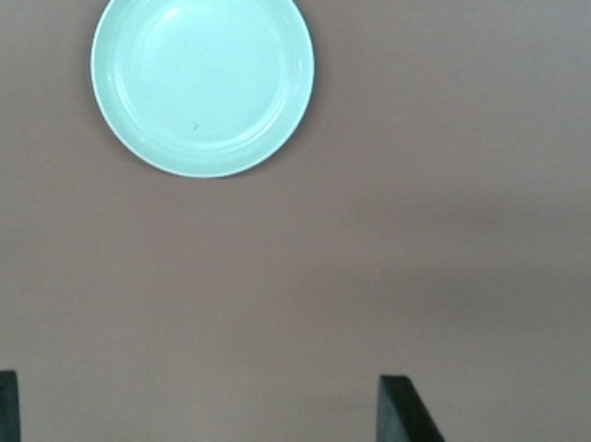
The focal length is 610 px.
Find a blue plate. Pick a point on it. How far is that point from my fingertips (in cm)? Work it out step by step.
Where the fingertips would meet: at (204, 389), depth ≈ 16.4 cm
Blue plate: at (203, 54), depth ≈ 56.3 cm
Ahead = object depth - fingertip depth = 56.3 - 16.4 = 39.9 cm
Right of the fingertips ≈ -2.7 cm
Down from the fingertips ≈ -16.3 cm
Straight-line distance = sqrt(ahead^2 + right^2 + down^2) = sqrt(39.9^2 + (-2.7)^2 + (-16.3)^2) = 43.2 cm
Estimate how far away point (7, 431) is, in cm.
14.3
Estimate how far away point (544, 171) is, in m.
0.587
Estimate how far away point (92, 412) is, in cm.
64.4
